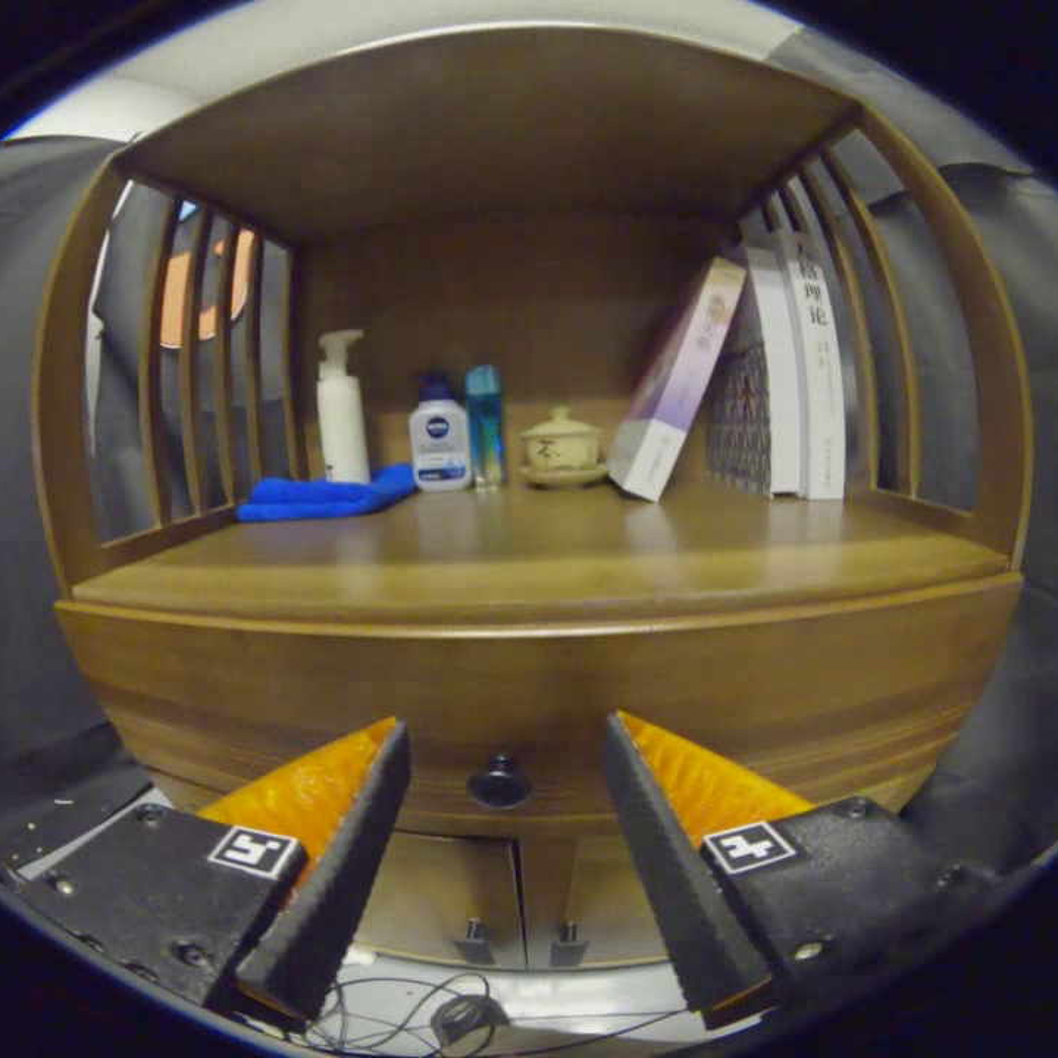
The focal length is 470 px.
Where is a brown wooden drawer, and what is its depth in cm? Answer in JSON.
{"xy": [563, 691], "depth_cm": 16.2}
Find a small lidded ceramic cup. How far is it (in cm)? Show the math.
Position in the image: (562, 445)
Endpoints: (523, 448), (601, 448)
Size in the image = 601 - 523 = 78 px
Physical size: about 7.3 cm
Distance = focal length * physical size / size in the image = 470 * 7.3 / 78 = 44.0 cm
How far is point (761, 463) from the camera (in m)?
0.340
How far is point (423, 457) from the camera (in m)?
0.476
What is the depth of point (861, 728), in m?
0.156
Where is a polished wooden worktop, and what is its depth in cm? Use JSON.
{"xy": [548, 566], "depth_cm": 21.0}
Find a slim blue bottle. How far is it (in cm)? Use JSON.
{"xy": [485, 423], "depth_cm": 46.6}
